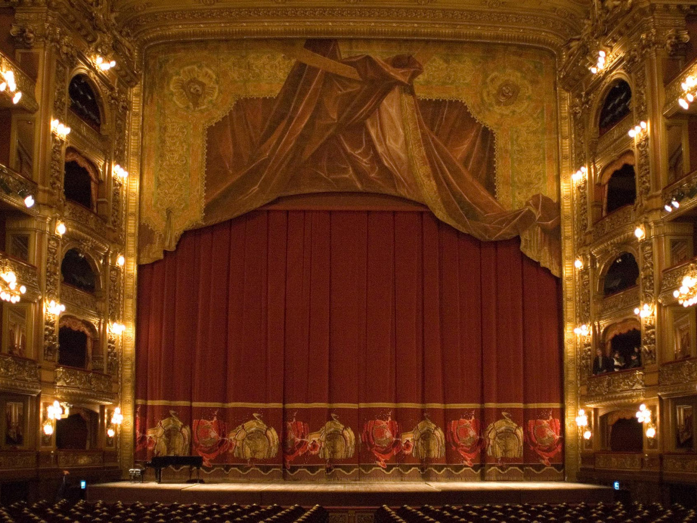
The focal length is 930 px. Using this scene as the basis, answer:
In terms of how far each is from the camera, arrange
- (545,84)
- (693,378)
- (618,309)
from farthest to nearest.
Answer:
(545,84), (618,309), (693,378)

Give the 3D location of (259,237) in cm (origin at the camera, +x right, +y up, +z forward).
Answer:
(-242, 65, 2540)

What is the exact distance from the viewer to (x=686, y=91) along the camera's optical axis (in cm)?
1923

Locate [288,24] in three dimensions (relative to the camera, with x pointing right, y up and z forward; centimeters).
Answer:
(-164, 649, 2546)

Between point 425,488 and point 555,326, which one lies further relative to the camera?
point 555,326

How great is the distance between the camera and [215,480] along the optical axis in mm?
23573

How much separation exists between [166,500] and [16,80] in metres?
9.50

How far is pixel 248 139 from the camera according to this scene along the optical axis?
1005 inches

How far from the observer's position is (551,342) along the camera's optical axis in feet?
81.6

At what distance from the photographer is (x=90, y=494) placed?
2058 cm

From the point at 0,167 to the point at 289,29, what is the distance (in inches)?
387

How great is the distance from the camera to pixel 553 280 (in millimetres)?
25202

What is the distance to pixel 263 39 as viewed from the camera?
2601 centimetres

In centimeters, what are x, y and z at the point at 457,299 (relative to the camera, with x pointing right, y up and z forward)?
(293, -103, 2510)

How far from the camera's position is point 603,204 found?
934 inches

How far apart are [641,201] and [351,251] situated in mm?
7994

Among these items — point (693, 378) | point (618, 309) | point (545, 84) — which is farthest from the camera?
point (545, 84)

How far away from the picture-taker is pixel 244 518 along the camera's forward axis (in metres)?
12.1

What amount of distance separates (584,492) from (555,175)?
29.4ft

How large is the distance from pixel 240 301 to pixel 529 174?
862 centimetres

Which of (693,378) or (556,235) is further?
(556,235)

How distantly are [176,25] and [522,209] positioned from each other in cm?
1074
